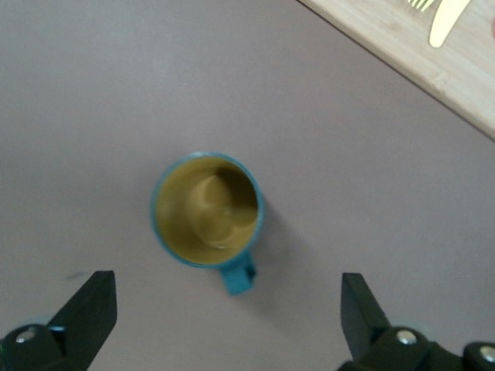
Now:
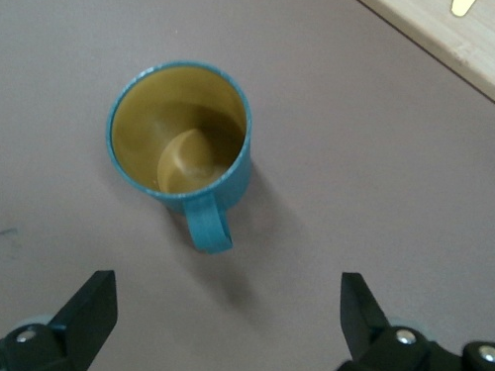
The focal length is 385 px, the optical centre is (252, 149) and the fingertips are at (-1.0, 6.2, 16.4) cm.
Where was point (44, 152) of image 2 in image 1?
[94, 209]
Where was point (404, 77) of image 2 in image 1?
[390, 107]
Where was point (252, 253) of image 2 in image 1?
[272, 274]
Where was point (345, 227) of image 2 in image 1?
[347, 244]
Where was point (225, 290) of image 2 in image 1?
[253, 304]
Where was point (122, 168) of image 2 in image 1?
[166, 243]
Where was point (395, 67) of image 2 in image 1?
[382, 98]
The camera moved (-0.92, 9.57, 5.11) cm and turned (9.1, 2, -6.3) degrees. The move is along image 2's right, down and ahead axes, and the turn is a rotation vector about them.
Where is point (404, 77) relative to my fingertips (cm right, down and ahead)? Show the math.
In image 1: (390, 107)
Lens distortion: small
Without the rotation = (390, 107) rotated by (-9.1, -2, 6.3) degrees = (375, 183)
Parallax in y = 183 - 77 = 106 px
Pixels from centre = 183 - 149 = 34 px
Depth = (focal length * move down - pixels from centre * move ahead) / parallax = (385 * 9.57 - 34 * 5.11) / 106 = (3684.45 - 173.74) / 106 = 3510.71 / 106 = 33.1 cm
Right of the camera = (x - centre x) * depth / focal length = (404 - 252) * 33.1 / 385 = 13.1 cm
Down from the camera = (y - centre y) * depth / focal length = (77 - 149) * 33.1 / 385 = -6.2 cm
Offset = (right, down, depth) - fingertips = (13.1, -6.2, 33.1) - (-1.0, 6.2, 16.4) = (14.1, -12.4, 16.7) cm
Between the fingers? no
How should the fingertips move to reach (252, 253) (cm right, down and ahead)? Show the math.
In image 1: (272, 274)
Lens distortion: small
Without the rotation = (272, 274) rotated by (-9.1, -2, 6.3) degrees = (241, 347)
Parallax in y = 347 - 253 = 94 px
Pixels from centre = 347 - 149 = 198 px
Depth = (focal length * move down - pixels from centre * move ahead) / parallax = (385 * 9.57 - 198 * 5.11) / 94 = (3684.45 - 1011.78) / 94 = 2672.67 / 94 = 28.4 cm
Right of the camera = (x - centre x) * depth / focal length = (252 - 252) * 28.4 / 385 = 0.0 cm
Down from the camera = (y - centre y) * depth / focal length = (253 - 149) * 28.4 / 385 = 7.7 cm
Offset = (right, down, depth) - fingertips = (0.0, 7.7, 28.4) - (-1.0, 6.2, 16.4) = (1.0, 1.5, 12.0) cm
Between the fingers? no
